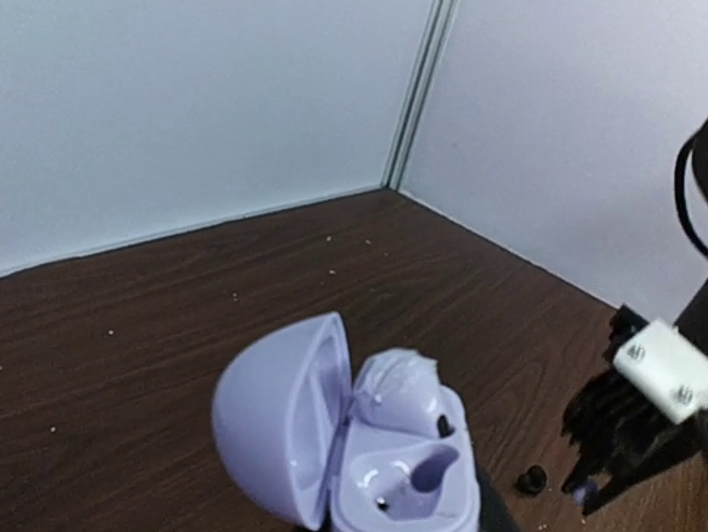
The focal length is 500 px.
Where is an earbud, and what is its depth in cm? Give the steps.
Pixel: (398, 391)
Opposite edges: (356, 380), (441, 398)
Apparent size = √((441 - 356)² + (398 - 380)²) = 87 px
Physical size ≈ 1.4 cm
Distance = focal length × physical size / apparent size = 500 × 1.4 / 87 = 8.0 cm
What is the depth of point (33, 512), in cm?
22.0
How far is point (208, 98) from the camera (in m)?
0.56
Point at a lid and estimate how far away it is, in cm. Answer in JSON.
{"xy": [284, 391], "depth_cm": 6.5}
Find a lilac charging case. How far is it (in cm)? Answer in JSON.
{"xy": [398, 492], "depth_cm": 6.8}
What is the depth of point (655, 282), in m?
0.74
